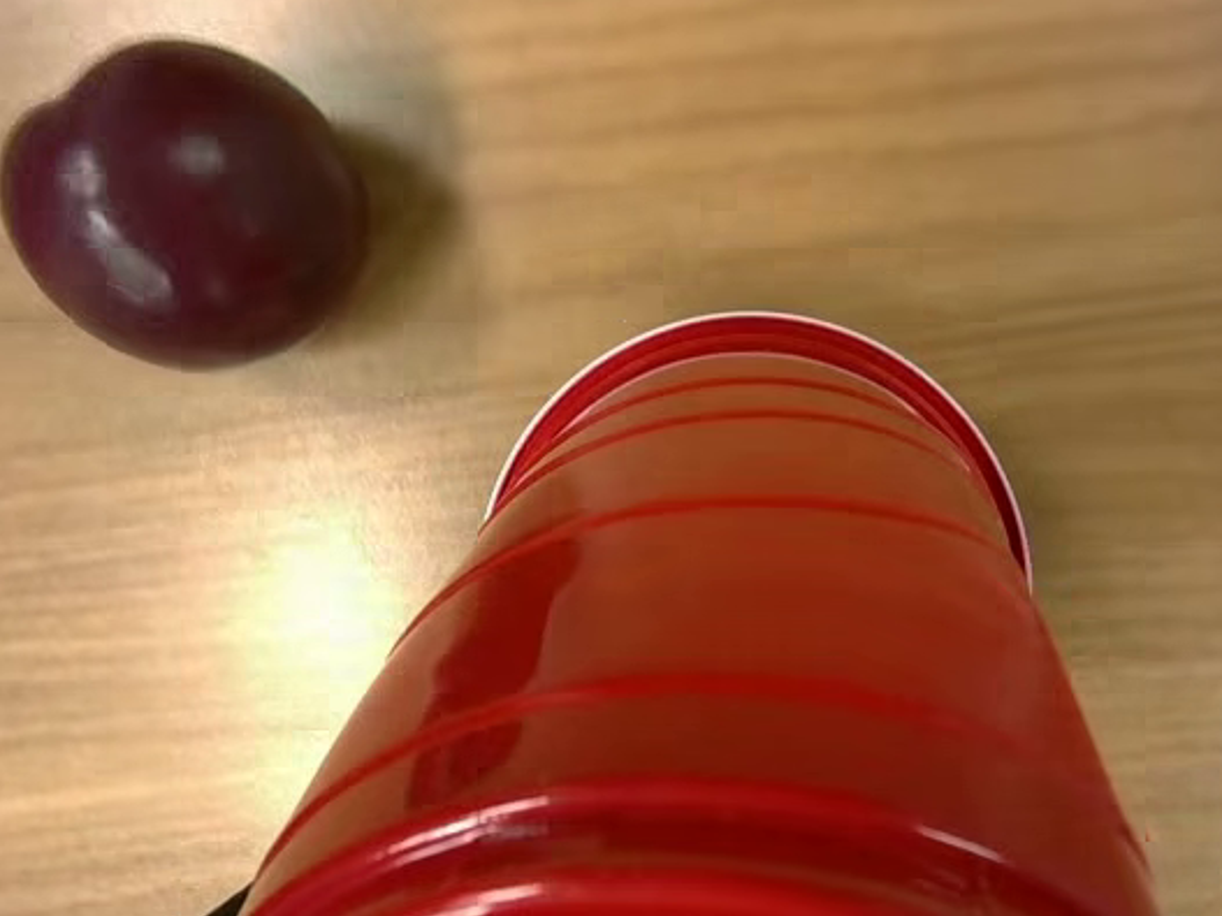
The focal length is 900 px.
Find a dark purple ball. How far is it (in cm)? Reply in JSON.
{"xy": [179, 198], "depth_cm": 13.5}
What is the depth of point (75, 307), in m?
0.146
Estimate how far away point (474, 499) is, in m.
0.183
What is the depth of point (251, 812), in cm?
19.9
